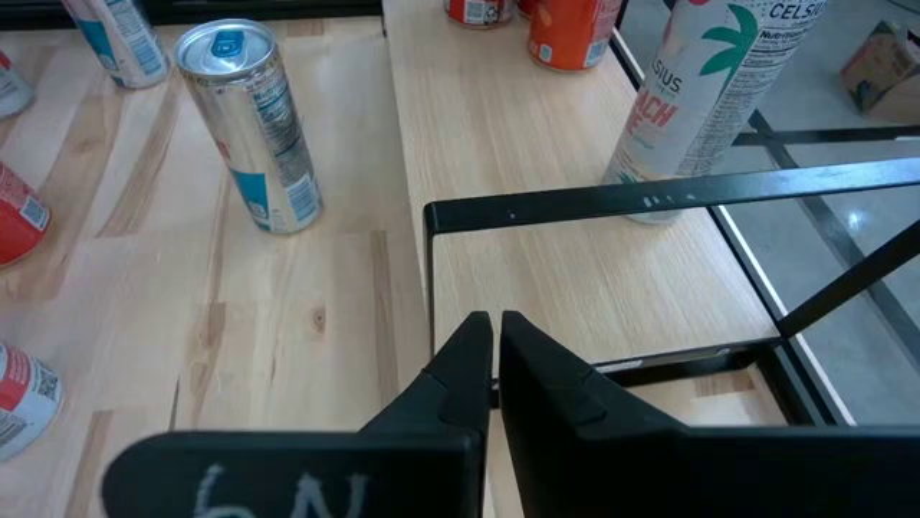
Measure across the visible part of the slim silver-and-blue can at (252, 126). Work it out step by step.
Physical size ≈ 5.0 cm
Opposite edges: (216, 143), (295, 106)
Size in the image = √((295 − 216)² + (143 − 106)²) = 87 px
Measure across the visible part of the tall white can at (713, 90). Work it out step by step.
Physical size ≈ 5.4 cm
Opposite edges: (657, 52), (749, 114)
Size in the image = √((749 − 657)² + (114 − 52)²) = 111 px
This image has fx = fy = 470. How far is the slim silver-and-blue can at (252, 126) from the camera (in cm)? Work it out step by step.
Depth = focal length × physical size ÷ size in the image = 470 × 5.0 ÷ 87 = 27.0 cm
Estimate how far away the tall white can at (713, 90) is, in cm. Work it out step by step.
Depth = focal length × physical size ÷ size in the image = 470 × 5.4 ÷ 111 = 22.9 cm
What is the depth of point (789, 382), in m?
0.274
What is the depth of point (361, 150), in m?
0.392
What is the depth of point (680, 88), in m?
0.223
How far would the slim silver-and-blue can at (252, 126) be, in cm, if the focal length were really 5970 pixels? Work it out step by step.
Depth = focal length × physical size ÷ size in the image = 5970 × 5.0 ÷ 87 = 343.1 cm
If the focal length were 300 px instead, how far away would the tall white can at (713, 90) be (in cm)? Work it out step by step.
Depth = focal length × physical size ÷ size in the image = 300 × 5.4 ÷ 111 = 14.6 cm
